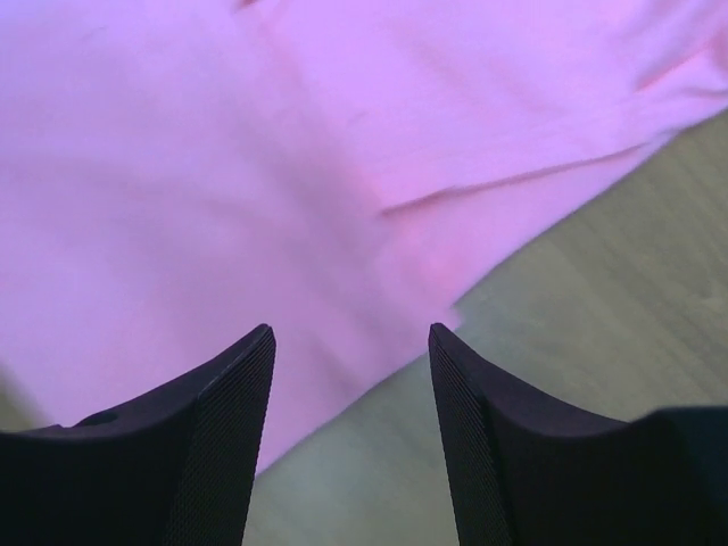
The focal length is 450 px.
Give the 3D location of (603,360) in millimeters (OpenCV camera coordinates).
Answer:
(126, 44, 237)

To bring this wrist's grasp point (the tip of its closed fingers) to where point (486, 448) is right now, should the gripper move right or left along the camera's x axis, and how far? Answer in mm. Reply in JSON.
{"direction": "right", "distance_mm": 27}

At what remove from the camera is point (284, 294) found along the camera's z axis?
0.224 metres

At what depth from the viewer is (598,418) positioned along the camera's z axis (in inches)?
2.88

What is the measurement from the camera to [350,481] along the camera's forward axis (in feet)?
0.760

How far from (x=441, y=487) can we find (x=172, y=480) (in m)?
0.193

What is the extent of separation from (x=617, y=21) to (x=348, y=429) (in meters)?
0.251

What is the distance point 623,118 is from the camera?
231mm

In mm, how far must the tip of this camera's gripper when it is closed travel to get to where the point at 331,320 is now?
78

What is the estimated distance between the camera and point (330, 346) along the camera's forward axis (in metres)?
0.227

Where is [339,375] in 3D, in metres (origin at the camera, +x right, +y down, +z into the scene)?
(-0.014, 0.050, 0.228)

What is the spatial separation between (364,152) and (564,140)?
104 millimetres

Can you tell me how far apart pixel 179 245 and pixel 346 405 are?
115 millimetres

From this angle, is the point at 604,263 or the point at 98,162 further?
the point at 604,263

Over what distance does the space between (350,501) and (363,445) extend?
0.030 metres

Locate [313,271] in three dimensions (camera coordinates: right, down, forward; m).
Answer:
(-0.026, -0.002, 0.224)

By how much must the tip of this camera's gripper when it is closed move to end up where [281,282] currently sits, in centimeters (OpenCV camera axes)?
(-3.7, -1.6, 7.5)

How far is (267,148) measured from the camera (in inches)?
8.65

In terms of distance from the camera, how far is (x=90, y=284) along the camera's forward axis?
21.8 cm

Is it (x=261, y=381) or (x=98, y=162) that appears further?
(x=98, y=162)

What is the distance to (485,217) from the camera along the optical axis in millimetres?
229

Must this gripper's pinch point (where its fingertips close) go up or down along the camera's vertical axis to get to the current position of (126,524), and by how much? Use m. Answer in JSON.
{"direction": "down", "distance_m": 0.016}

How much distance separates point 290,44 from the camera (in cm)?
21.8

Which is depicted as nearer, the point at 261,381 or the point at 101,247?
the point at 261,381

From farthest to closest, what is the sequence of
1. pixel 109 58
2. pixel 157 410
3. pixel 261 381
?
pixel 109 58
pixel 261 381
pixel 157 410

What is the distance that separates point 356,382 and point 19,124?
0.671 feet

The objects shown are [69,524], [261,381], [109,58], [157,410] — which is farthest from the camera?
[109,58]
